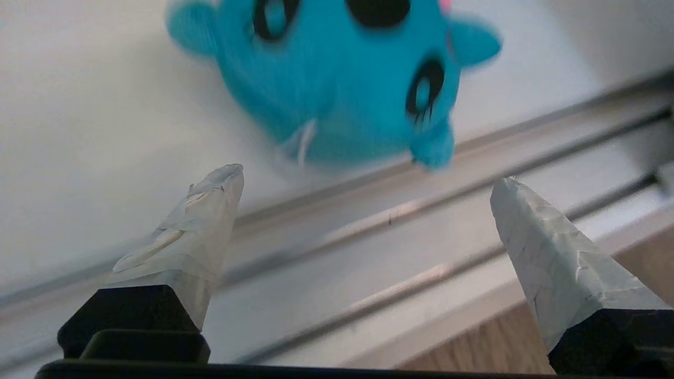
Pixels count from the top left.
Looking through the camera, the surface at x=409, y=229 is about 21.2 cm away.
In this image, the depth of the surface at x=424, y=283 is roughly 20.1 cm.
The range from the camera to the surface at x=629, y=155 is 25.6 cm.
